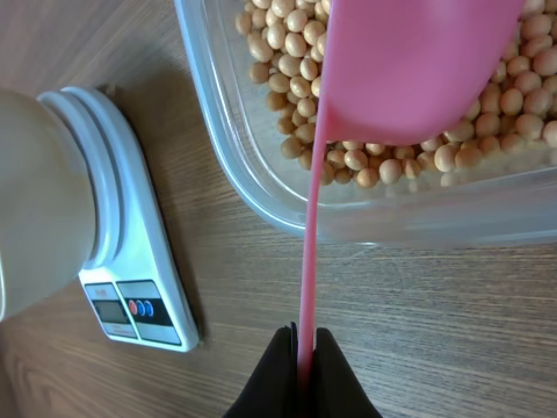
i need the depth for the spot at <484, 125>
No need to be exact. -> It's about 10 centimetres away.
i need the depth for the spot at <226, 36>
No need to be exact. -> It's about 12 centimetres away.
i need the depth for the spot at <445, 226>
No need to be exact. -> It's about 8 centimetres away.
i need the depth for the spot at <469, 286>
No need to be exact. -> It's about 15 centimetres away.
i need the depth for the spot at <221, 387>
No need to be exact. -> It's about 29 centimetres away.
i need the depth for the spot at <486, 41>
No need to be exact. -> It's about 9 centimetres away.
